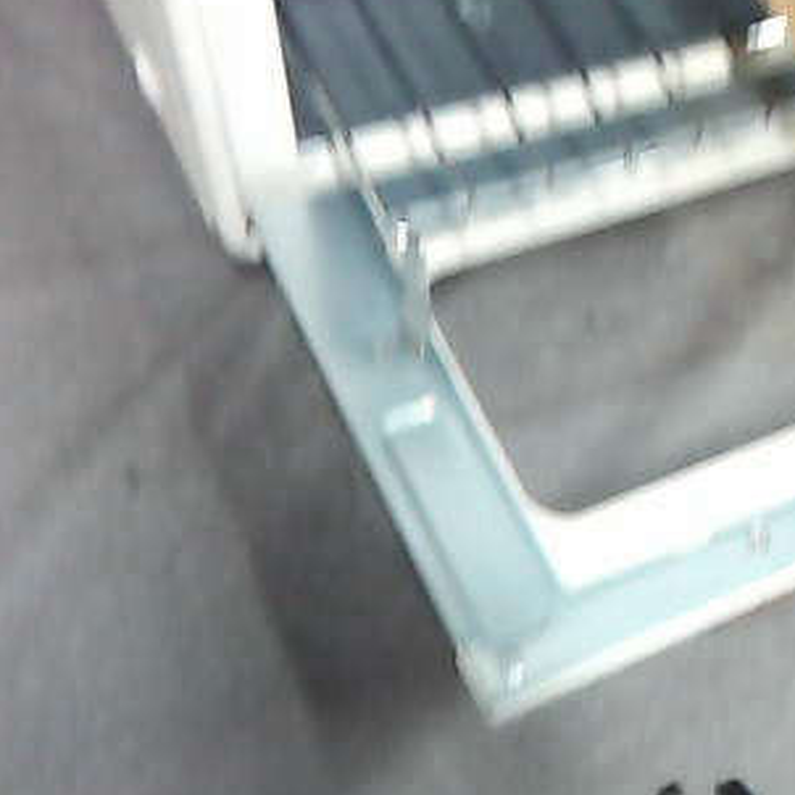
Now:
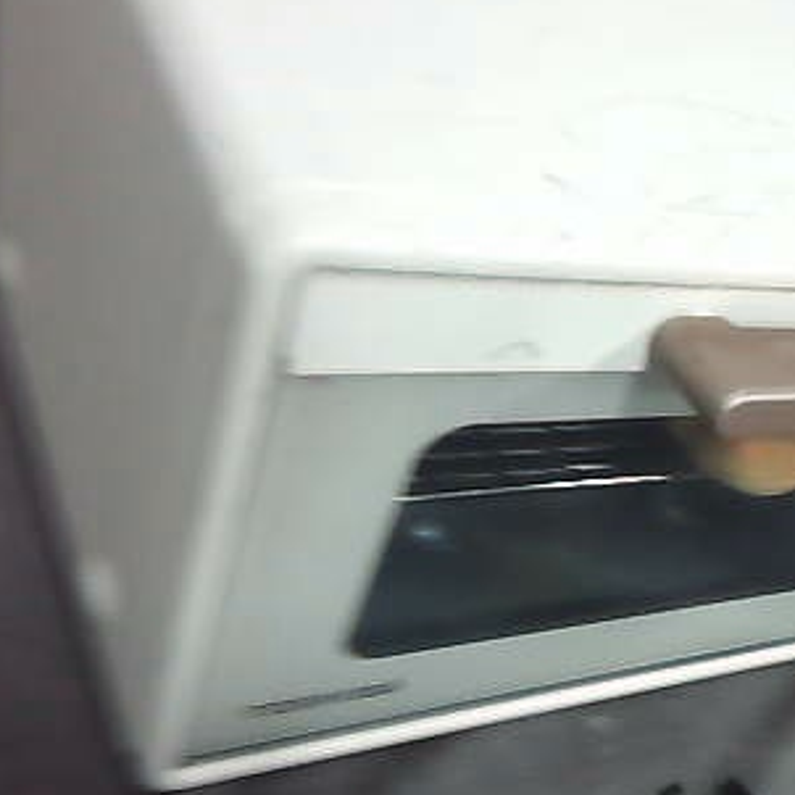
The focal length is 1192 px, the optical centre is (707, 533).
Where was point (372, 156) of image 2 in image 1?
out of view
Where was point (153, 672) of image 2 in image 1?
[198, 130]
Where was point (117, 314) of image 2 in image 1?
out of view
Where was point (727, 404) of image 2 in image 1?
out of view
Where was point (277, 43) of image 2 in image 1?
out of view
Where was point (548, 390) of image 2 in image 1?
out of view
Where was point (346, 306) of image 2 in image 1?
out of view
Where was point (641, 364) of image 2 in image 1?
out of view
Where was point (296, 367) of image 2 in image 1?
out of view
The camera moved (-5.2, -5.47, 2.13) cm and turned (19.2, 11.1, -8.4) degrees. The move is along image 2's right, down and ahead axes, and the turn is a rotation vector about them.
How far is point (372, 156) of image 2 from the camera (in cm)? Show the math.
Match in image 1: out of view, so can't triangulate
Depth by eye ≈ 21.5 cm
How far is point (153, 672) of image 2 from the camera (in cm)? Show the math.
Match in image 1: (198, 130)
Lens distortion: small
With the camera's turn undone = (198, 130) rotated by (-19.2, -11.1, 8.4) degrees = (-17, 436)
Parallax in y = 436 - 672 = -236 px
Pixels from centre = 436 - 533 = -97 px
Depth = (focal length × move down - pixels from centre × move ahead) / parallax = (1192 × (-5.47) - (-97) × 2.13) / (-236) = (-6520.24 - (-206.61)) / (-236) = -6313.63 / (-236) = 26.8 cm
